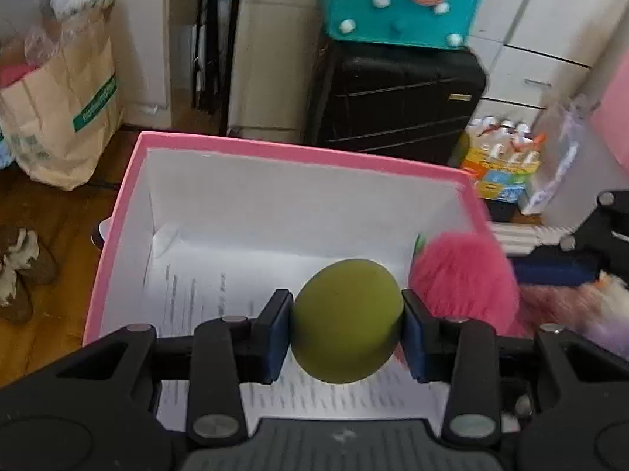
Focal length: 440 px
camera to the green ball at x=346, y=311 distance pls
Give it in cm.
12.5

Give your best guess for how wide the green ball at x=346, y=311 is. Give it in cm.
3.3

